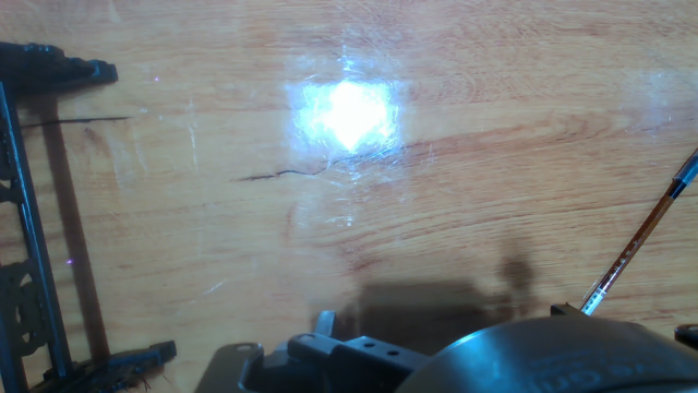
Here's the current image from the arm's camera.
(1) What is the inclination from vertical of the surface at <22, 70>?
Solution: approx. 5 degrees
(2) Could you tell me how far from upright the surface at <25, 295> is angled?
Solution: approx. 2 degrees
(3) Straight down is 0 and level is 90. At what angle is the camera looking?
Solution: approx. 2 degrees
